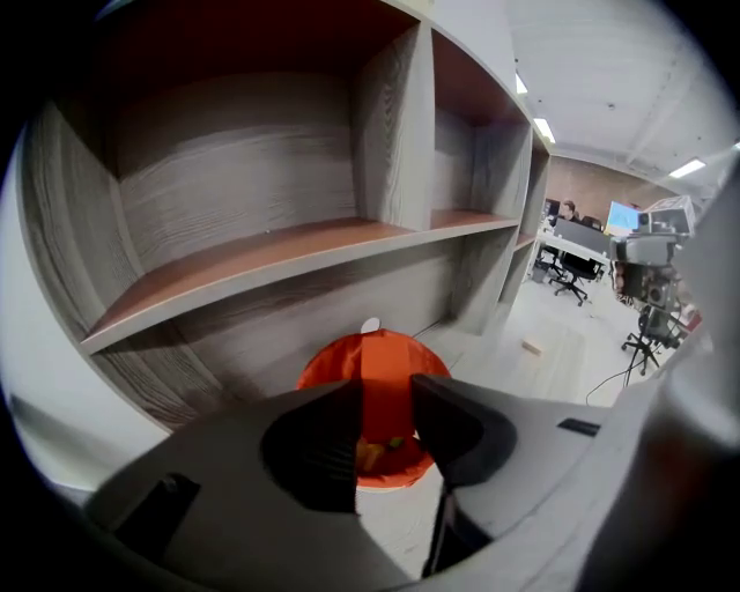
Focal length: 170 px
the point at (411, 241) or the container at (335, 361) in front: the point at (411, 241)
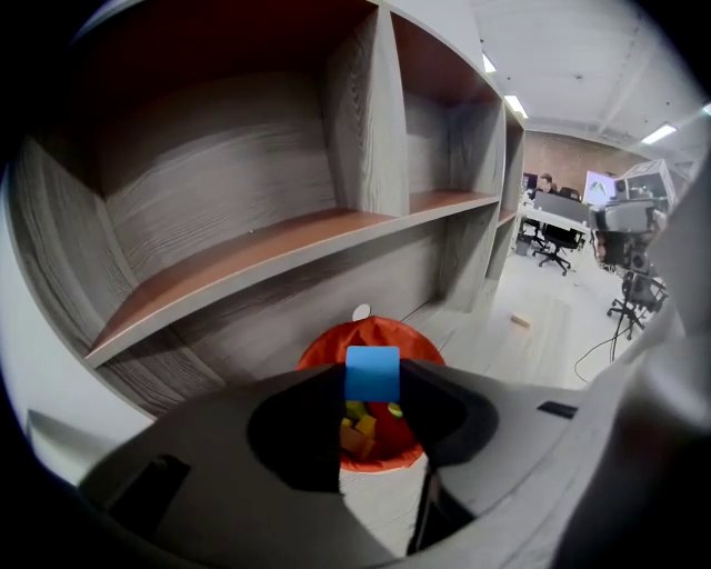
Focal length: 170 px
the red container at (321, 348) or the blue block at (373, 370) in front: the blue block
